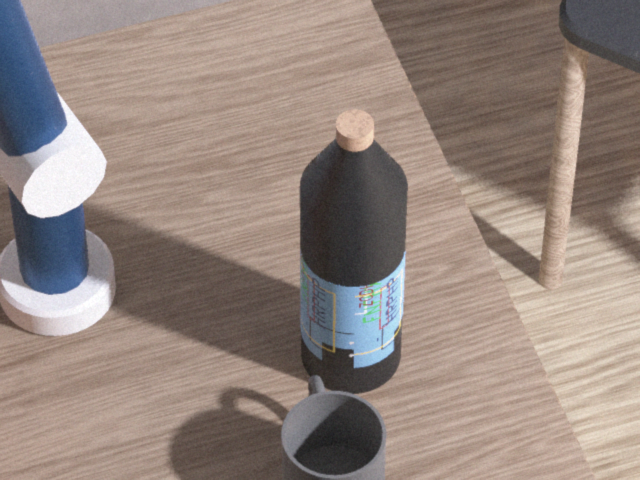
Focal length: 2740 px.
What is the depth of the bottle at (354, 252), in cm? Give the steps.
Actual size: about 8.6 cm
Edges: (300, 252), (404, 252)
Size in the image = 404 - 300 = 104 px
Depth = focal length * actual size / size in the image = 2740 * 8.6 / 104 = 226.6 cm
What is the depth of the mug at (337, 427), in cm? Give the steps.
Actual size: about 8.5 cm
Edges: (282, 427), (385, 427)
Size in the image = 385 - 282 = 103 px
Depth = focal length * actual size / size in the image = 2740 * 8.5 / 103 = 226.1 cm
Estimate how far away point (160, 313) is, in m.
2.431
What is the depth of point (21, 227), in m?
2.338
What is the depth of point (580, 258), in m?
3.261
